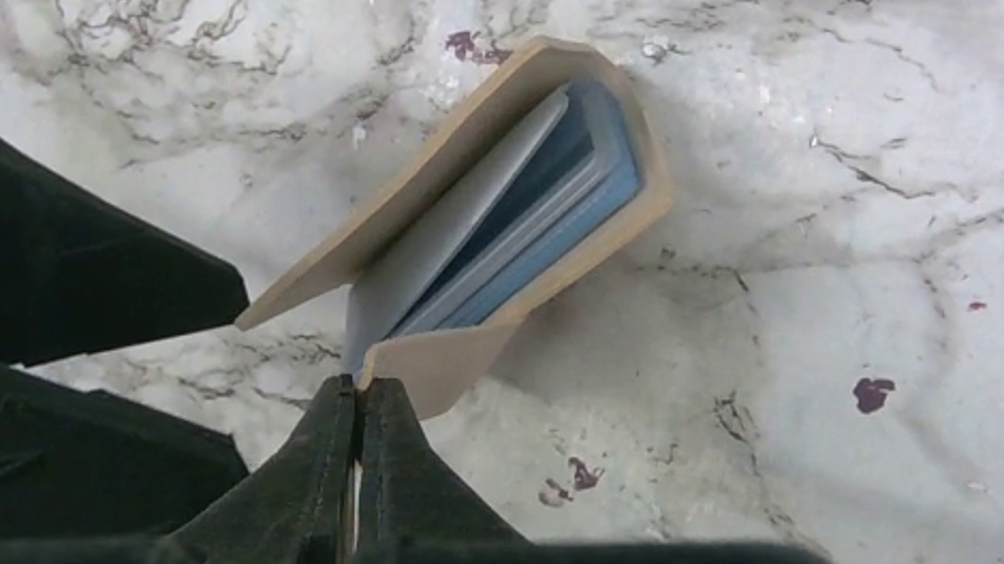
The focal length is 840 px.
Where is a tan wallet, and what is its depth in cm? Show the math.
Pixel: (575, 259)
Opposite edges: (404, 172), (531, 311)
Apparent size = √((531 - 404)² + (311 - 172)²) = 188 px
True size ≈ 4.2 cm
Depth = focal length · true size / apparent size = 840 · 4.2 / 188 = 18.8 cm
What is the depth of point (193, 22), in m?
0.325
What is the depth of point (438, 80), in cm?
26.6
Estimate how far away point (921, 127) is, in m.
0.195
